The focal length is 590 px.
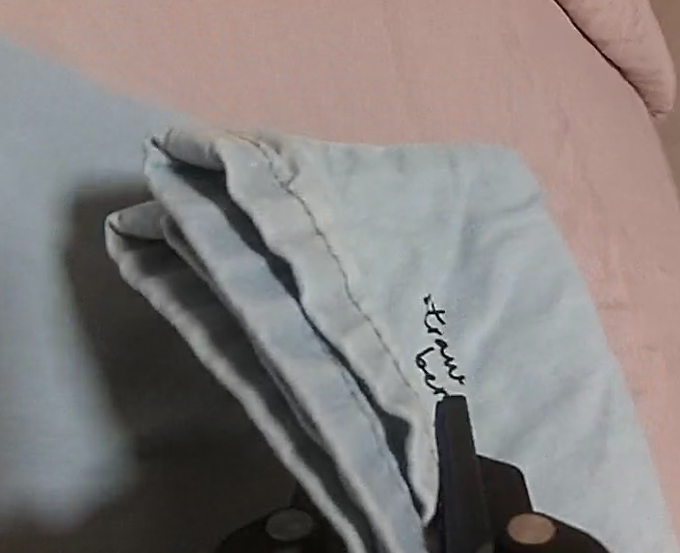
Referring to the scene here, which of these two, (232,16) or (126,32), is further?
(232,16)

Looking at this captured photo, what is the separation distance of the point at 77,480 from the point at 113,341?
0.032 m

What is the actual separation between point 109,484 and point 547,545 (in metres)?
0.090

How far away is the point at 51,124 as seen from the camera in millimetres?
125

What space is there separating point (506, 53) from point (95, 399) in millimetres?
360

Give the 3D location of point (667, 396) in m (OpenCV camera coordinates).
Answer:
(0.270, 0.102, 0.431)

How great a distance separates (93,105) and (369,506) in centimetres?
11.4

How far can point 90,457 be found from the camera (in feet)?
0.374

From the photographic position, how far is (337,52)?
23.4 centimetres

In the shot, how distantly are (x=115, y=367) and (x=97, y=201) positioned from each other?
0.127ft

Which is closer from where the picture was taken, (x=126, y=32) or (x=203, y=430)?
(x=203, y=430)

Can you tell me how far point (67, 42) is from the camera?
0.141 m

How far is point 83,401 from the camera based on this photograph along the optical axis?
11.6 cm

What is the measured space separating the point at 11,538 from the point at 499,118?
1.048 feet

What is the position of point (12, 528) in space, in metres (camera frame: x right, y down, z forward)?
(-0.067, 0.049, 0.097)

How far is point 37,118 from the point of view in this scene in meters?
0.123

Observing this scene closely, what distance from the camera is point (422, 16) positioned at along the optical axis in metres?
0.302

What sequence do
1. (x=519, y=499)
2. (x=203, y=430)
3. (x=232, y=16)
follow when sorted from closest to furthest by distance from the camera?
(x=519, y=499), (x=203, y=430), (x=232, y=16)

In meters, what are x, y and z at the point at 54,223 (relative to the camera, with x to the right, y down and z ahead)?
(-0.064, -0.011, 0.121)

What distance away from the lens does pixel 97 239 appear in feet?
0.425

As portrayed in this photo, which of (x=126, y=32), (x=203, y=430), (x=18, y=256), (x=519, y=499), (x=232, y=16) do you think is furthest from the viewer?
(x=232, y=16)

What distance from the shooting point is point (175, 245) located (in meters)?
0.102

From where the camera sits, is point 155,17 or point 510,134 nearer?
point 155,17
